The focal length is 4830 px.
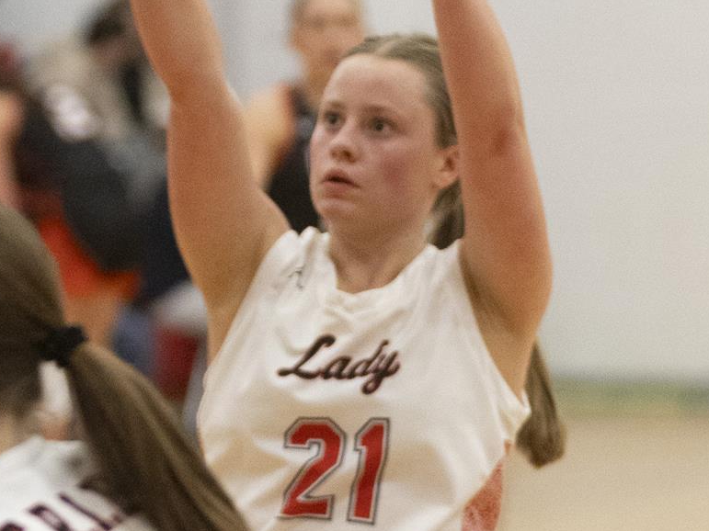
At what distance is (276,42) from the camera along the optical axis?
26.5 m

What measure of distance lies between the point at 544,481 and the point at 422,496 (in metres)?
15.5

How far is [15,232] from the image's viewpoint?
3.96 m

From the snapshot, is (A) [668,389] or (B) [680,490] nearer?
(B) [680,490]

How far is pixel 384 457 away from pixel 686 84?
20.3 m

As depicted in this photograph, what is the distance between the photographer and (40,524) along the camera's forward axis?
3766 mm

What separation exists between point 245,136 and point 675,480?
14.7m

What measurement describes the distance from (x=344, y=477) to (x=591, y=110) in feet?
67.2

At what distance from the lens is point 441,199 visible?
253 inches

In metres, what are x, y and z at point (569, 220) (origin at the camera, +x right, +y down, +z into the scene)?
(1.18, -0.24, 26.52)

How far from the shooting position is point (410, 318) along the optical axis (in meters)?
5.91

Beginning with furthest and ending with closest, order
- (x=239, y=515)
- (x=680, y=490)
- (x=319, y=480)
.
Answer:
(x=680, y=490)
(x=319, y=480)
(x=239, y=515)

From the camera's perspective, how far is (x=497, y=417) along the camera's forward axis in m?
5.94

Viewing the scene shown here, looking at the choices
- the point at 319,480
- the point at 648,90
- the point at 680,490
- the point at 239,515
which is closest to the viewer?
the point at 239,515

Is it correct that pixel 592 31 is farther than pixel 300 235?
Yes

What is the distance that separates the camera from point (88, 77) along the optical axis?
21436 mm

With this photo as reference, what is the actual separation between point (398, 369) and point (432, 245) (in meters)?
0.52

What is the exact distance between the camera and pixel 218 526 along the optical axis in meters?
3.86

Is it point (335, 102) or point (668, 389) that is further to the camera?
point (668, 389)

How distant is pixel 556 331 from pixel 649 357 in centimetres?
59

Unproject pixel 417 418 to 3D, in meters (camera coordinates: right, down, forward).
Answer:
(0.08, 0.18, 5.81)

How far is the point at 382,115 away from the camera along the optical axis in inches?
236

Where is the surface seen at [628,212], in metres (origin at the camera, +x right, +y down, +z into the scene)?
(1.49, -0.29, 26.28)
